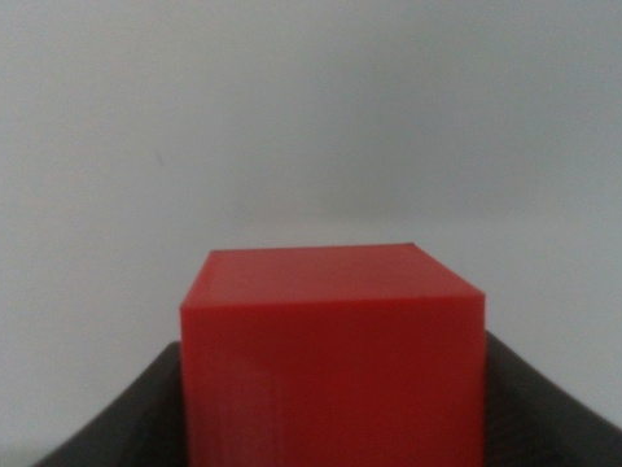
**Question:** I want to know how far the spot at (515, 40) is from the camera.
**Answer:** It's 7.4in away.

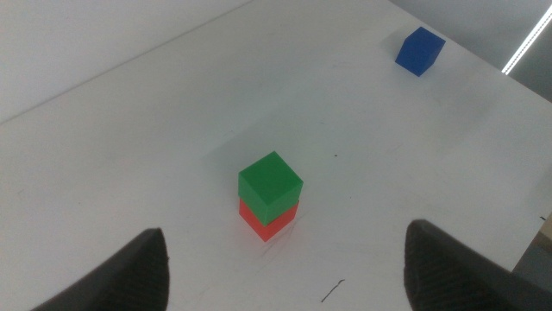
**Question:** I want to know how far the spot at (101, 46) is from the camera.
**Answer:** It's 21.9in away.

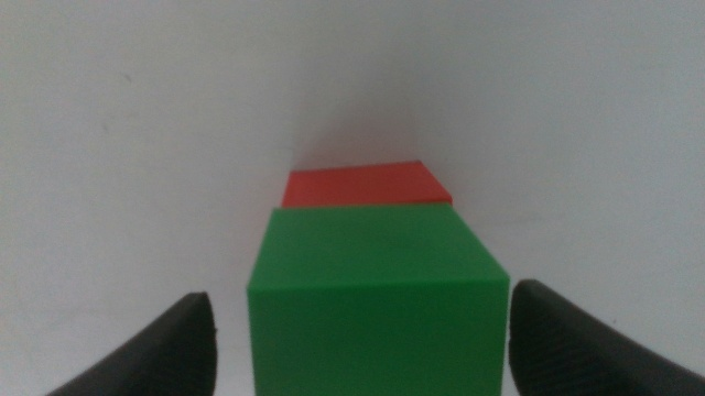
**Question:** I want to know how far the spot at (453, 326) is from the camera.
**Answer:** It's 4.3in away.

